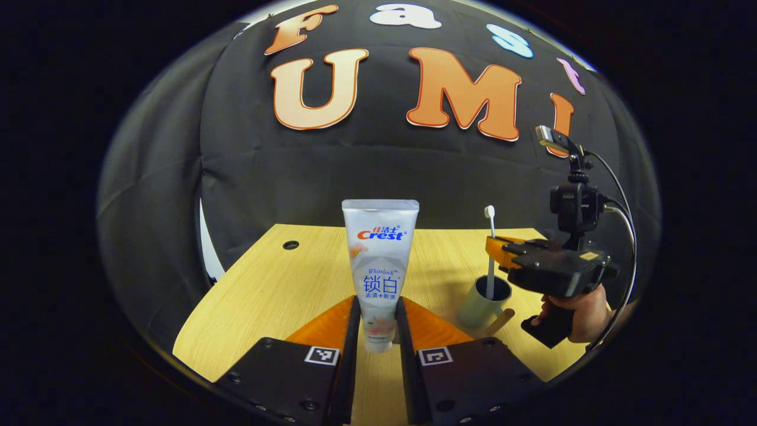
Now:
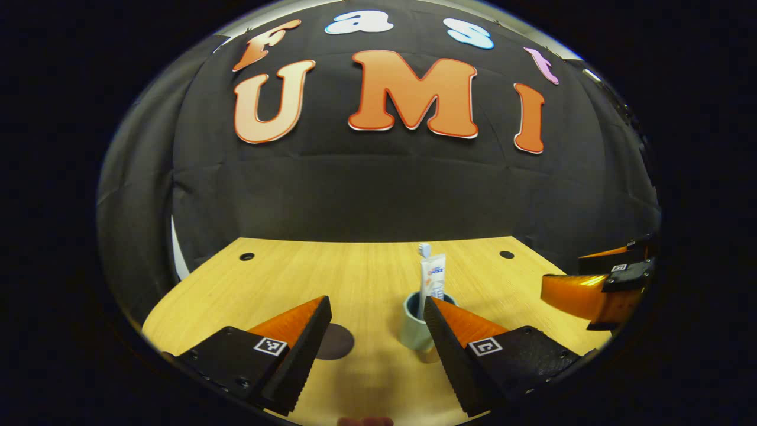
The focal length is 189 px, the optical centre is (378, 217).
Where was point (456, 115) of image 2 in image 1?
[502, 119]
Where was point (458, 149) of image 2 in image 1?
[500, 150]
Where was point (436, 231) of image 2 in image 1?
[472, 221]
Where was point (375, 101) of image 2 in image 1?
[432, 99]
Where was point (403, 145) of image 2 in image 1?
[454, 143]
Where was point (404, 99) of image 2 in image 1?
[459, 99]
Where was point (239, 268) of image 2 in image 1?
[286, 258]
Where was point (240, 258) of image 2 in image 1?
[283, 247]
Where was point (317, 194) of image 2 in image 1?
[368, 183]
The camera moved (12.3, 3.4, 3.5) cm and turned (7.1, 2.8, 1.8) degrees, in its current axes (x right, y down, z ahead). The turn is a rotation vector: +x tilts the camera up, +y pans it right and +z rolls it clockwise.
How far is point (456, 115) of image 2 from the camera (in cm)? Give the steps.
Same point in image 1: (502, 119)
Lens distortion: too large to triangulate
Estimated depth ≈ 43.5 cm
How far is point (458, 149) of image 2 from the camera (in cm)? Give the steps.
Same point in image 1: (500, 150)
Lens distortion: too large to triangulate
Estimated depth ≈ 48.8 cm
